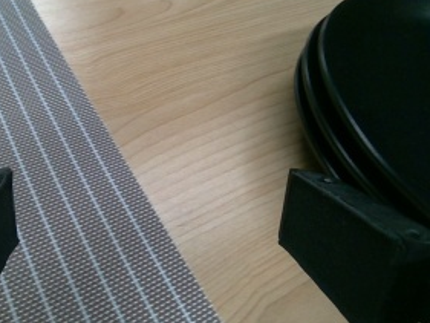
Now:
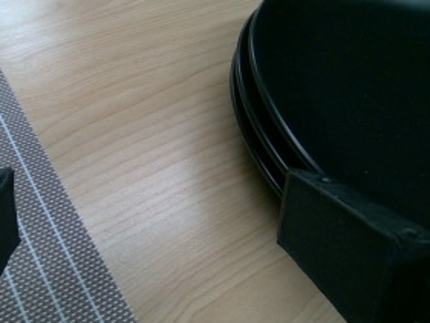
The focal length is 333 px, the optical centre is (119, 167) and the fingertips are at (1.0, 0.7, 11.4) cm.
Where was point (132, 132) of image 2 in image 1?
[198, 135]
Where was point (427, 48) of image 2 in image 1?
out of view
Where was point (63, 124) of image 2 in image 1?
[134, 125]
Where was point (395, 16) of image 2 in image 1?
out of view
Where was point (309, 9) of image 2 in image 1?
[368, 25]
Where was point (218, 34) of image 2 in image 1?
[271, 45]
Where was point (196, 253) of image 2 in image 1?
[266, 250]
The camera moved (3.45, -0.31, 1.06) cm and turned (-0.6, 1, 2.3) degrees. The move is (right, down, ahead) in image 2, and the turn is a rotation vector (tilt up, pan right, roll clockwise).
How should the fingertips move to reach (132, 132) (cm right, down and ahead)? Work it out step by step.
In image 1: (198, 135)
Lens distortion: small
Corrected for the turn = (198, 135) rotated by (0.6, -1, -2.3) degrees = (191, 129)
Shift in x = 191 - 132 = 59 px
Pixels from centre = 191 - 119 = 72 px
Depth = (focal length * move right - pixels from centre * move ahead) / shift = (333 * 3.45 - 72 * 1.06) / 59 = (1148.85 - 76.32) / 59 = 1072.53 / 59 = 18.2 cm
Right of the camera = (x - centre x) * depth / focal length = (132 - 119) * 18.2 / 333 = 0.7 cm
Down from the camera = (y - centre y) * depth / focal length = (132 - 167) * 18.2 / 333 = -1.9 cm
From the fingertips = (right, down, depth) - fingertips = (0.7, -1.9, 18.2) - (1.0, 0.7, 11.4) = (-0.3, -2.6, 6.8) cm
Between the fingers? no
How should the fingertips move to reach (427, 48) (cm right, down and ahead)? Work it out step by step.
In image 1: out of view, so can't triangulate
Estimated depth ≈ 20.9 cm
Right of the camera ≈ 19.5 cm
Down from the camera ≈ -7.5 cm
From the fingertips = (right, down, depth) - fingertips = (19.5, -7.5, 20.9) - (1.0, 0.7, 11.4) = (18.5, -8.2, 9.5) cm
Between the fingers? no
